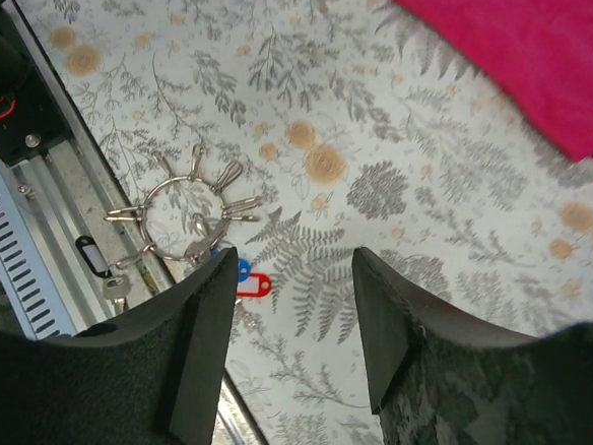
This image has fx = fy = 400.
Determine the axial distance between the fingertips and the red cloth located at (534, 20). Answer in cm. Write numbers in words. Thirty-five centimetres
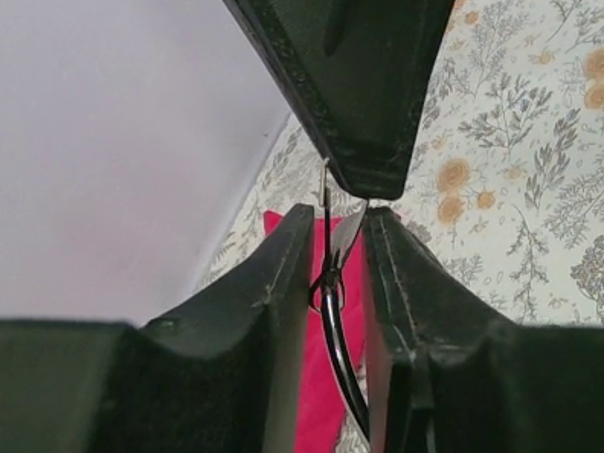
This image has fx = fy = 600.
Determine the axial distance between the fingertips and the red cloth located at (322, 411). Answer in cm. Write numbers in words. Seven centimetres
